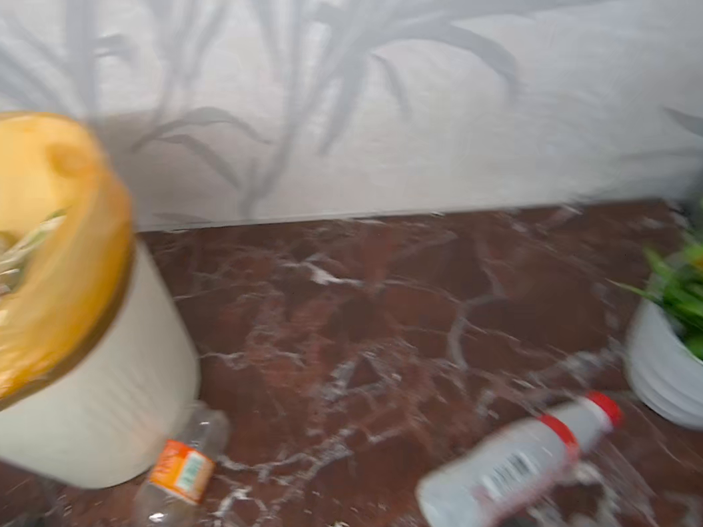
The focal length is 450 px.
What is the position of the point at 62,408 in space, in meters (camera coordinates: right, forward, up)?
(-0.233, 0.322, -0.109)

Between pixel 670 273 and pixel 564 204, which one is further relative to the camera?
pixel 564 204

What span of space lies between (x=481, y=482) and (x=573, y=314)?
0.247m

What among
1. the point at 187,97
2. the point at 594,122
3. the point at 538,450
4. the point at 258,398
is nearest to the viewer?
the point at 538,450

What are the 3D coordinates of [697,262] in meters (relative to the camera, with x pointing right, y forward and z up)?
(0.278, 0.436, 0.000)

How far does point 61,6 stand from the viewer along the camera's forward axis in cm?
47.7

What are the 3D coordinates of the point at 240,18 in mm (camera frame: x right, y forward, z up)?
(-129, 502, 258)

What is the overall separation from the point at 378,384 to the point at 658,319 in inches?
10.09

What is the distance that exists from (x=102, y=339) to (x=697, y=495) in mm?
531

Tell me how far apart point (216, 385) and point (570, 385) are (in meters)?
0.392

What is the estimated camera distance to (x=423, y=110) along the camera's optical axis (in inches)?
23.42

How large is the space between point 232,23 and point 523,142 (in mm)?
387

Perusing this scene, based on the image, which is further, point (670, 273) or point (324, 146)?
point (324, 146)

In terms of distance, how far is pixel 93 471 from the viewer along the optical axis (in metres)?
0.415

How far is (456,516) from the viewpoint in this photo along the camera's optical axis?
1.303ft

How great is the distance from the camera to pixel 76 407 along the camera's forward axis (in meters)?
0.334

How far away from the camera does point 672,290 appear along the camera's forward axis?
43.3 cm

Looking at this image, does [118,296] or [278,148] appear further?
[278,148]

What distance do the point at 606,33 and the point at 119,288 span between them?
0.543 meters

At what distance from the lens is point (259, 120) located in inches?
23.48

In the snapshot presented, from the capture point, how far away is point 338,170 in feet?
2.152

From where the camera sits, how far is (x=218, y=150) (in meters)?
0.629

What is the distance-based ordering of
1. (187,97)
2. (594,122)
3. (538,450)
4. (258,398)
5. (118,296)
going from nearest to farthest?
(118,296)
(538,450)
(258,398)
(187,97)
(594,122)
